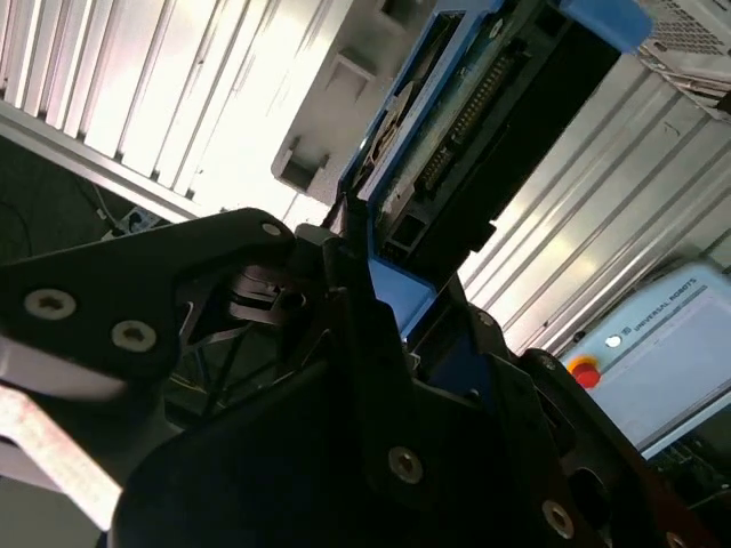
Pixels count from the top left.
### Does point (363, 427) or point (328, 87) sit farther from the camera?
Point (328, 87).

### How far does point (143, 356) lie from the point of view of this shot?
67 millimeters.

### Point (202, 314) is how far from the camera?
102 millimeters.

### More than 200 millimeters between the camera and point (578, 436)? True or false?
False.

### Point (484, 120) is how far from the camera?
117 millimeters.

